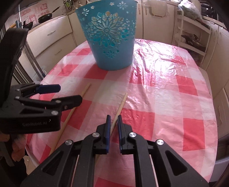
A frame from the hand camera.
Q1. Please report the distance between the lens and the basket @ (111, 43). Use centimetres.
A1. It's roughly 15 cm from the lens.

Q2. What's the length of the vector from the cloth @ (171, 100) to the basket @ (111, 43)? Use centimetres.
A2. About 16 cm apart.

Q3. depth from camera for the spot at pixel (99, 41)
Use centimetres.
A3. Somewhere near 15 cm.

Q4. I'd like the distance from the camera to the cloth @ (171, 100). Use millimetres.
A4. 141 mm.

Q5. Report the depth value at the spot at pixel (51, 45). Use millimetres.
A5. The depth is 893 mm.

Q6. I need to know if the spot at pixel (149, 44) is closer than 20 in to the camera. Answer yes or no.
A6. Yes

